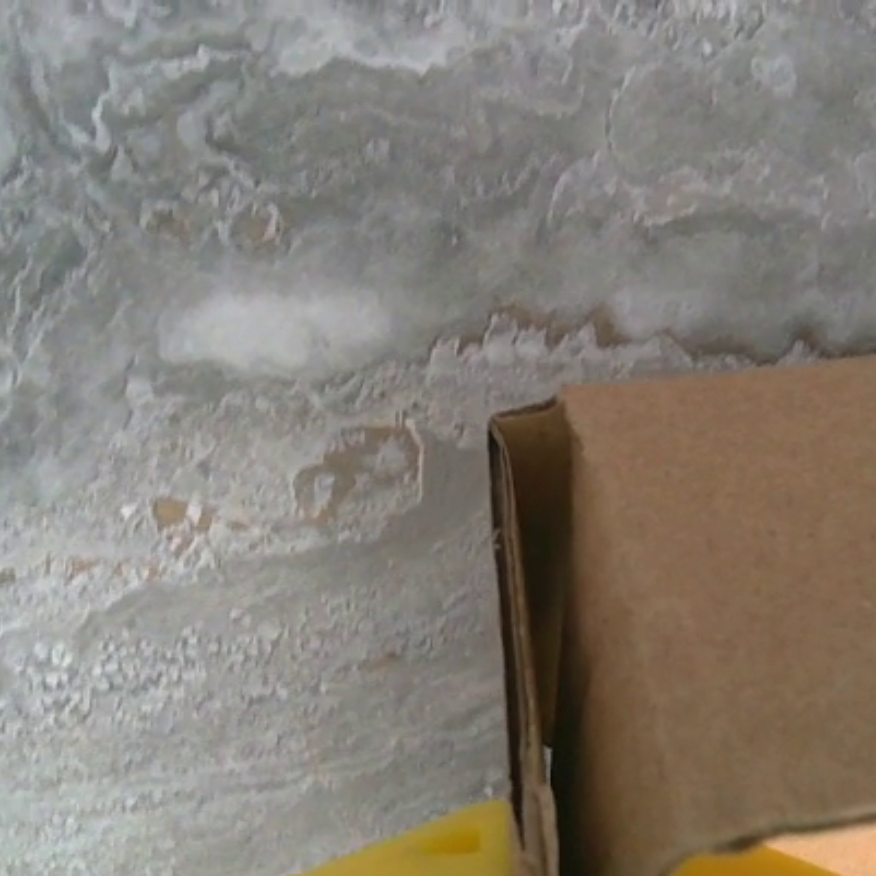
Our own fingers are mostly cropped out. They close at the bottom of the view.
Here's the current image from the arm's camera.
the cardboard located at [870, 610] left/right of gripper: right
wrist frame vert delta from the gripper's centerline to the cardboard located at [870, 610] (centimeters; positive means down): -3.5
